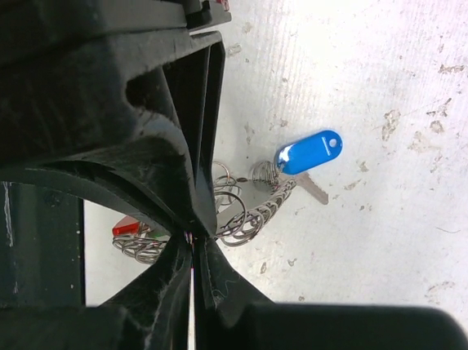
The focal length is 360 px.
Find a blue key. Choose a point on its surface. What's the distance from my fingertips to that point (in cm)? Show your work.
Where the fingertips would meet: at (191, 238), depth ~ 14.9 cm
Blue key: at (305, 154), depth ~ 26.1 cm
Forward = object depth - fingertip depth = 26.1 - 14.9 = 11.2 cm
Right of the fingertips ~ 8.2 cm
Down from the fingertips ~ -4.8 cm
Total distance = sqrt(forward**2 + right**2 + down**2) = sqrt(11.2**2 + 8.2**2 + (-4.8)**2) = 14.7 cm
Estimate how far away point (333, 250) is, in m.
0.289
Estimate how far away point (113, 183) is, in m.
0.097
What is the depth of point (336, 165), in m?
0.265
